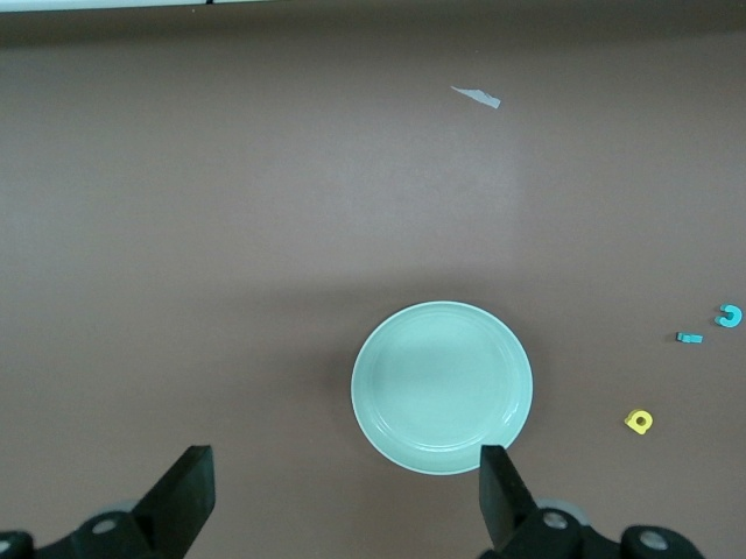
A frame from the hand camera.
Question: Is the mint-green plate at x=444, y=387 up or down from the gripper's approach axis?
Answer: Down

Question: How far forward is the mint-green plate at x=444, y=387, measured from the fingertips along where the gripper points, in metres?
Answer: ~0.343 m

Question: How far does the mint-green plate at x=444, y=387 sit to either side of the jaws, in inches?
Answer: Right 3.4 in

